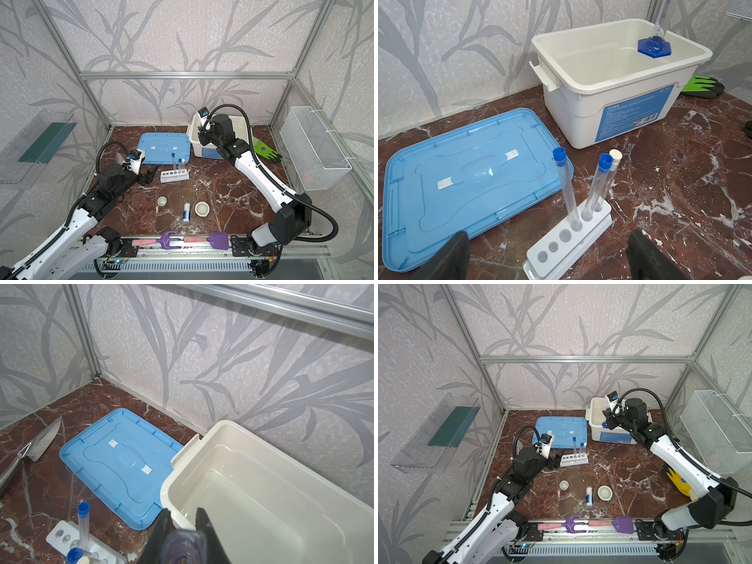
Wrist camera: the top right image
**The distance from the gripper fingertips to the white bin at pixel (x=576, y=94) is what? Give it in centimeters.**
27.4 centimeters.

